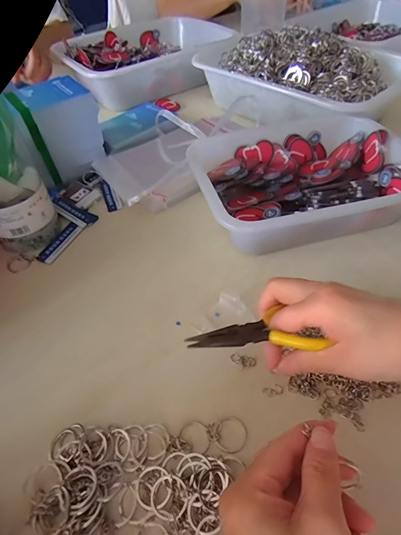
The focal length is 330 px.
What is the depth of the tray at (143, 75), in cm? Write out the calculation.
Endpoints: (68, 68), (234, 32)
Physical size ≈ 35.1 cm
Apparent size = sqrt((234 - 68)^2 + (68 - 32)^2) = 170 px
Depth = focal length * physical size / apparent size = 330 * 35.1 / 170 = 68.1 cm
